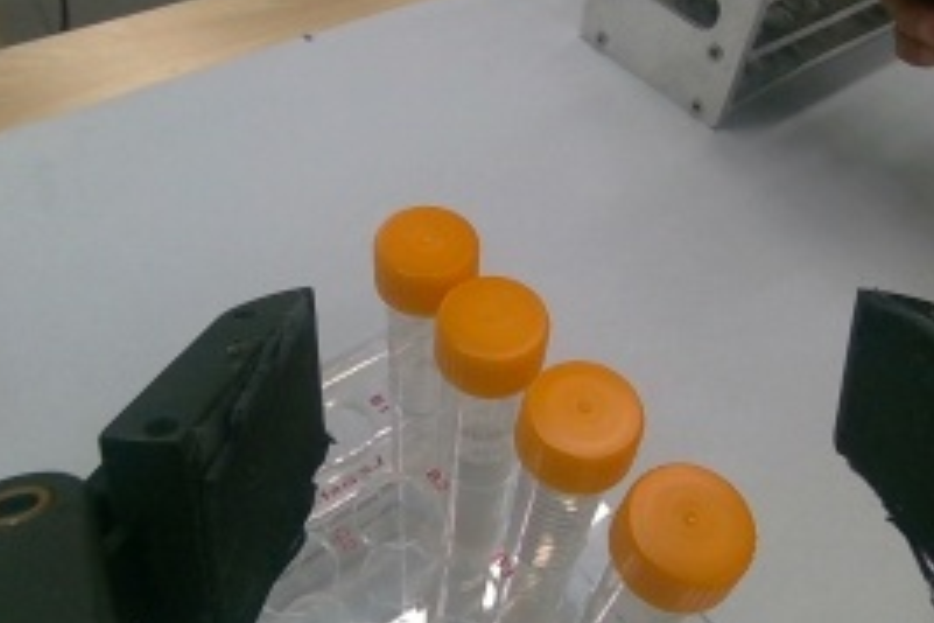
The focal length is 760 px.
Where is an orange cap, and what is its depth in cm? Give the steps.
Position in the image: (680, 544)
Edges: (640, 593), (724, 481)
Apparent span = sqrt((724 - 640)^2 + (593 - 481)^2) = 140 px
Actual span ≈ 2.2 cm
Depth = focal length * actual span / apparent span = 760 * 2.2 / 140 = 11.9 cm
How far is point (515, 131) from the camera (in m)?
0.37
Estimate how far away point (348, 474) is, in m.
0.17
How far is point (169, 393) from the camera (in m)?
0.07
